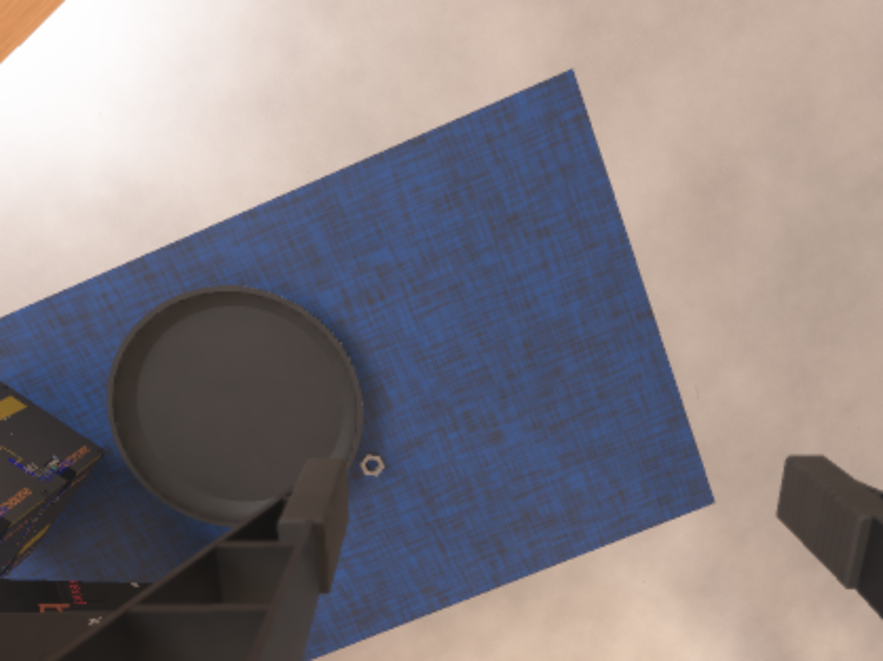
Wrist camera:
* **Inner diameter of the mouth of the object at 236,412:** 14.1 cm
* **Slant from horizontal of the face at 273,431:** 0 degrees
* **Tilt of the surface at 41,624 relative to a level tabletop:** 44 degrees
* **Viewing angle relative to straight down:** 10 degrees
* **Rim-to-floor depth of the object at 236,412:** 1.0 cm
